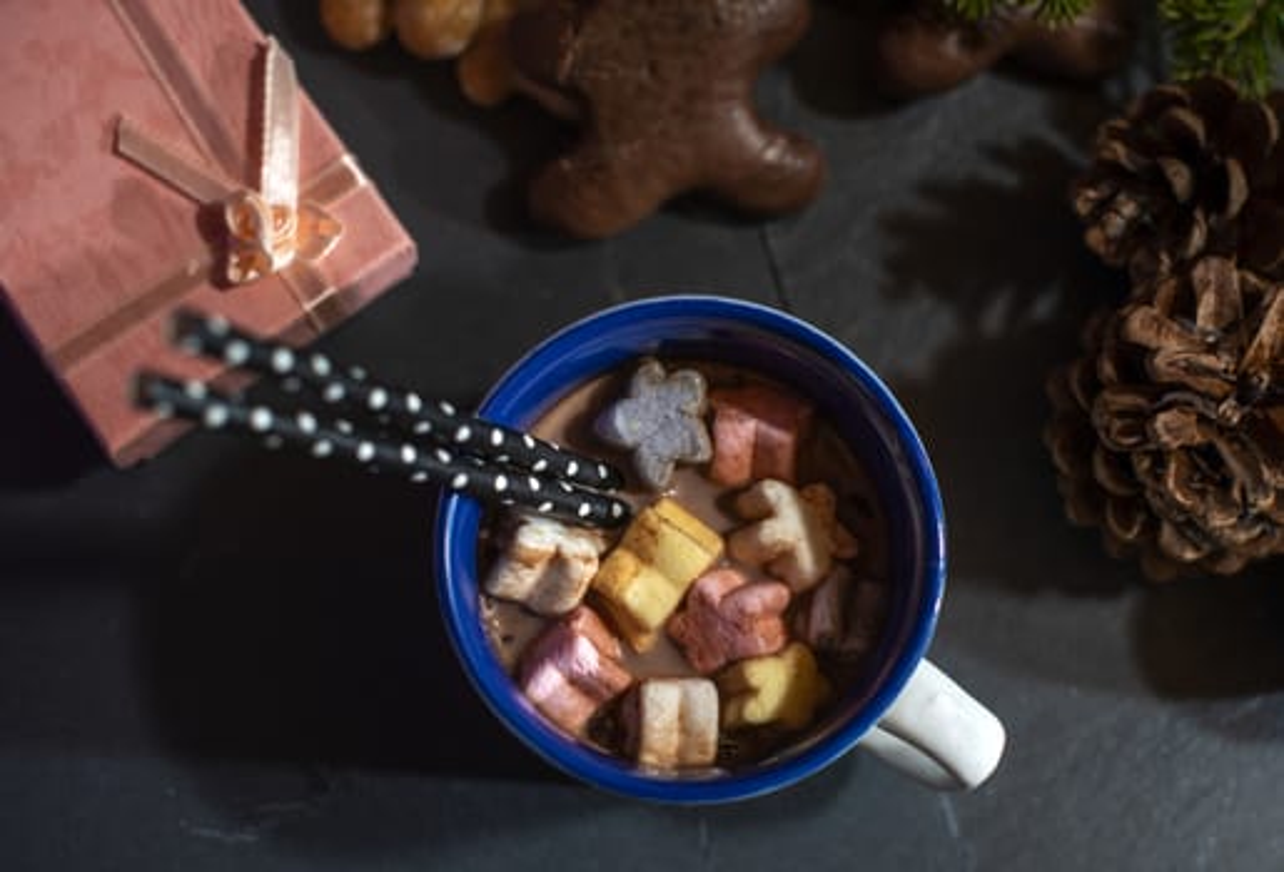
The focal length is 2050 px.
Question: From the camera, how far is the black and white striped straw at pixel (380, 454)? Answer in a sentence.
Answer: The black and white striped straw at pixel (380, 454) lies at roughly 302 millimetres from the camera.

Question: Please tell me the depth of the pine cone at pixel (1180, 422) as seen from the camera. Answer in a sentence.
Answer: The camera's distance to the pine cone at pixel (1180, 422) comes out to 374 millimetres.

Question: Distance of the blue enamel mug from the lens? Answer in a sentence.
Answer: The picture puts the blue enamel mug at a depth of 358 millimetres.

Question: How far is the point at (781, 195) from where the picture was taken? Answer in a sentence.
Answer: The range from the camera to the point at (781, 195) is 409 millimetres.

Question: Could you estimate how far the decorative bow is from the camera? Answer in a sentence.
Answer: The decorative bow appears at a camera distance of 385 millimetres.

Question: What's the depth to the marshmallow at pixel (654, 569)? Answer in a sentence.
Answer: From the viewpoint of this photo, the marshmallow at pixel (654, 569) is 367 millimetres away.

Question: What distance is the point at (330, 683) from the camera at? Answer in a sentence.
Answer: The point at (330, 683) lies at roughly 402 millimetres from the camera.

Question: how far the blue enamel mug at pixel (908, 502) from the marshmallow at pixel (654, 569)
Answer in a sentence.
Answer: The estimated distance from the marshmallow at pixel (654, 569) to the blue enamel mug at pixel (908, 502) is 47 millimetres.

